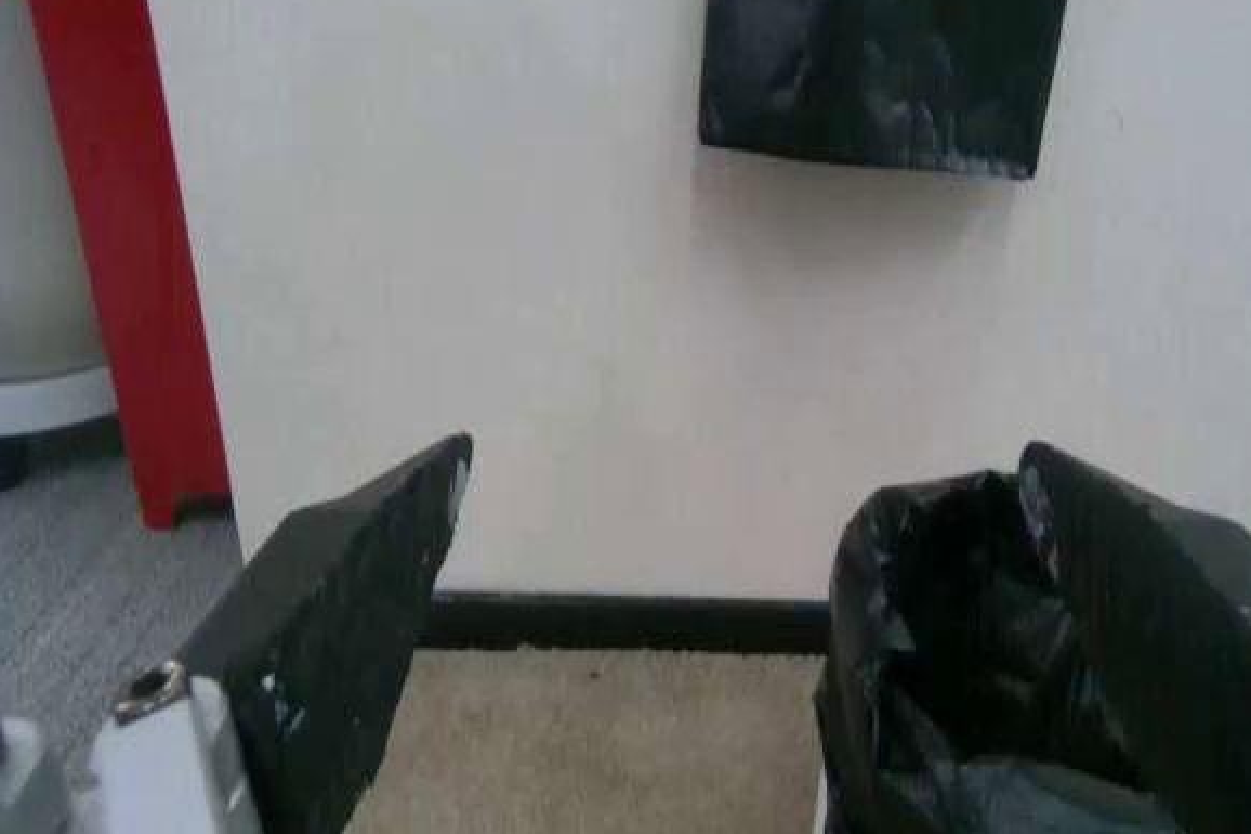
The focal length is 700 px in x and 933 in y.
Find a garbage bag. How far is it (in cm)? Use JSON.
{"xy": [860, 50], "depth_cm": 48.5}
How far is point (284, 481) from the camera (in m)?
0.640
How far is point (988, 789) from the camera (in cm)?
30.0
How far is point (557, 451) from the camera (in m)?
0.661
